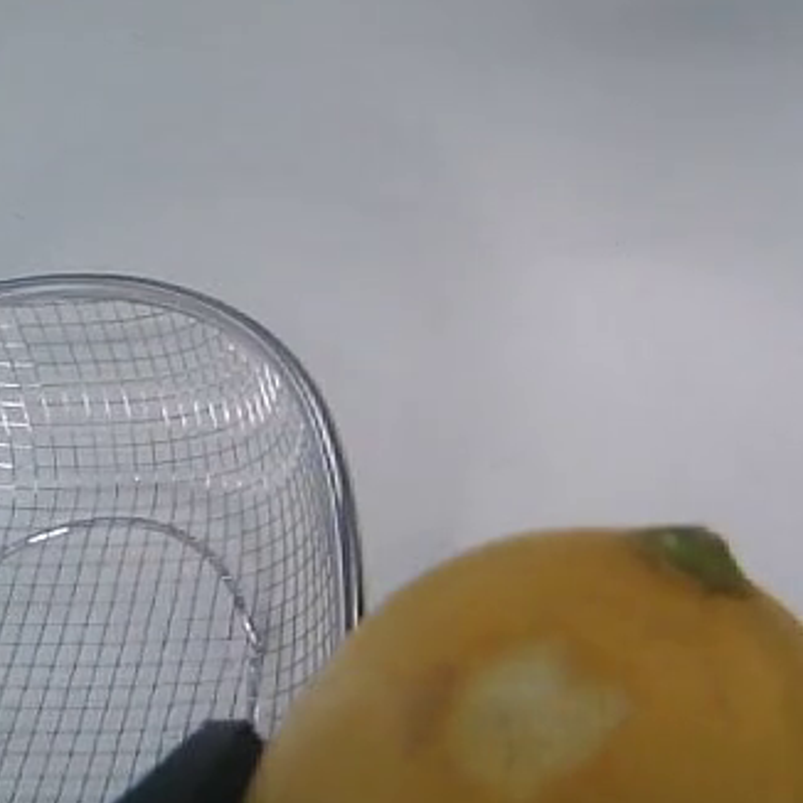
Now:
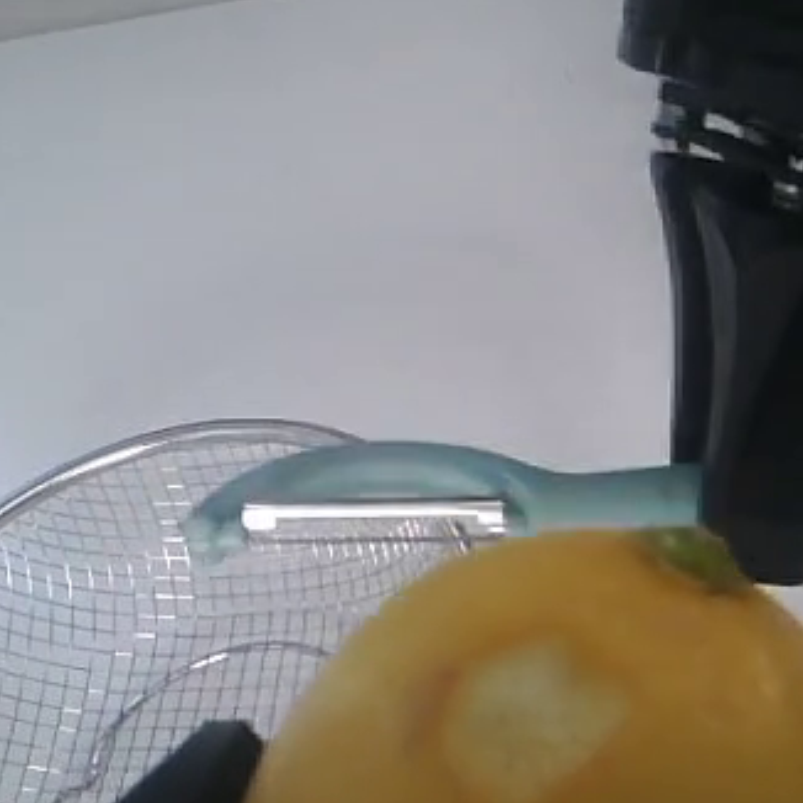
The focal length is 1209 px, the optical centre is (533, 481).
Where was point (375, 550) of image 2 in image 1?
[231, 422]
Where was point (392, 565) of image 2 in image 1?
[249, 438]
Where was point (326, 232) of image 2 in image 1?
[202, 101]
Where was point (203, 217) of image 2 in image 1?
[70, 79]
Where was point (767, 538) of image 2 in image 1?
moved
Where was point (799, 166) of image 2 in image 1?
moved
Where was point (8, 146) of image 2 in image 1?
out of view
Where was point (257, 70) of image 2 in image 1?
out of view
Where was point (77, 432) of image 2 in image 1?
out of view
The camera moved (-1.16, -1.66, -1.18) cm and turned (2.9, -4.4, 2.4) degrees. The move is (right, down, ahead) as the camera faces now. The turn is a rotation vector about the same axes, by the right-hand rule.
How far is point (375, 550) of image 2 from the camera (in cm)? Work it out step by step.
Same point in image 1: (231, 422)
Lens distortion: small
Without the rotation = (231, 422) rotated by (-2.9, 4.4, -2.4) degrees = (327, 494)
Shift in y = 494 - 550 = -56 px
Pixels from centre = 494 - 481 = 13 px
Depth = (focal length · move down - pixels from centre · move ahead) / shift = (1209 · (-1.66) - 13 · (-1.18)) / (-56) = (-2006.94 - (-15.34)) / (-56) = -1991.6 / (-56) = 35.6 cm
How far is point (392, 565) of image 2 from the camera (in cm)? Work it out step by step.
Same point in image 1: (249, 438)
Lens distortion: small
Without the rotation = (249, 438) rotated by (-2.9, 4.4, -2.4) degrees = (345, 509)
Shift in y = 509 - 565 = -56 px
Pixels from centre = 509 - 481 = 28 px
Depth = (focal length · move down - pixels from centre · move ahead) / shift = (1209 · (-1.66) - 28 · (-1.18)) / (-56) = (-2006.94 - (-33.04)) / (-56) = -1973.9 / (-56) = 35.2 cm
